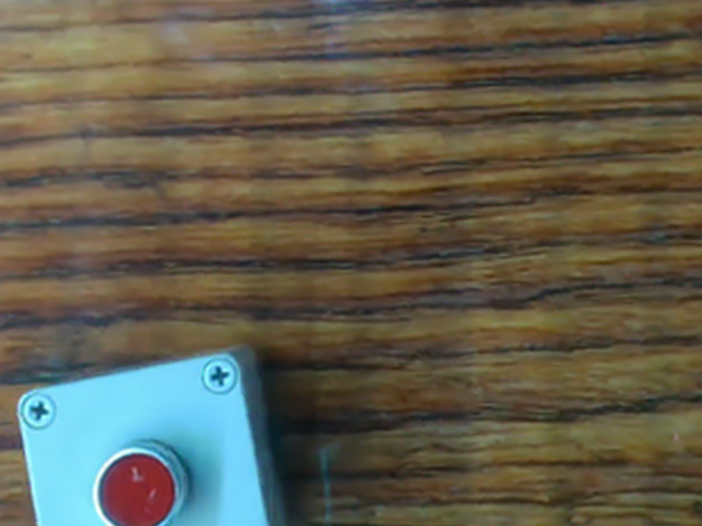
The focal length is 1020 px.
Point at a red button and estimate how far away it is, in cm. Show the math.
Position in the image: (139, 490)
Edge pixels: (98, 491), (180, 491)
Span in pixels = 180 - 98 = 82 px
True span ≈ 2.4 cm
Distance from the camera = focal length × true span / span in pixels = 1020 × 2.4 / 82 = 29.9 cm
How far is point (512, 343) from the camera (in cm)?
39.6
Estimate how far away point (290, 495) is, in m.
0.398
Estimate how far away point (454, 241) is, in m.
0.397
